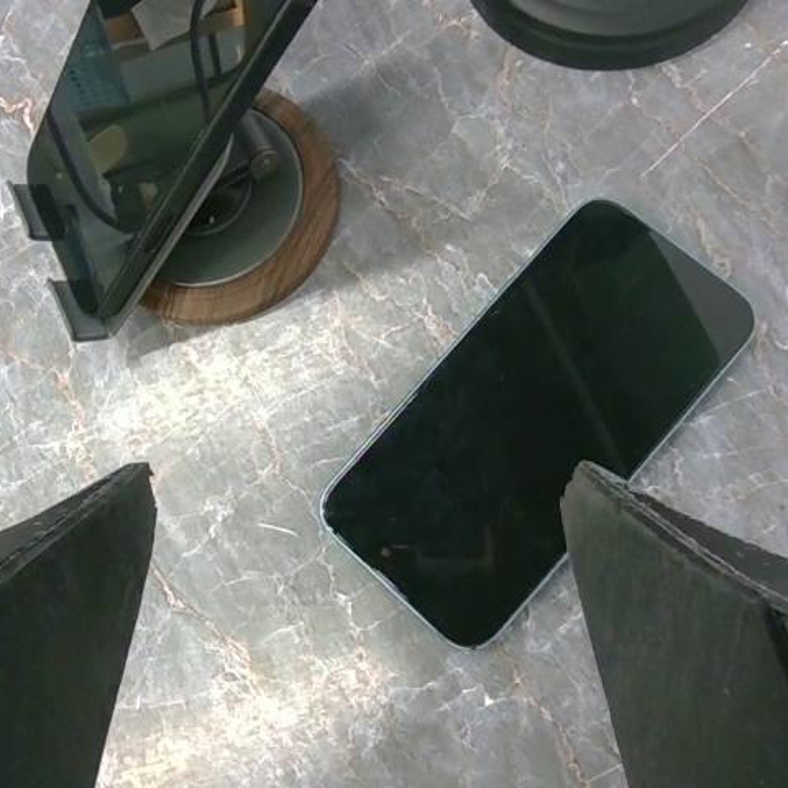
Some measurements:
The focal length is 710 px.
Compared with the jaws, is the phone near (585, 361) on the left or the right? Tell me briefly.
Answer: Going by the photo, right.
Depth estimate for the phone near (585, 361), please. (in centimeters) Tell me briefly.
Answer: Roughly 23.0 cm.
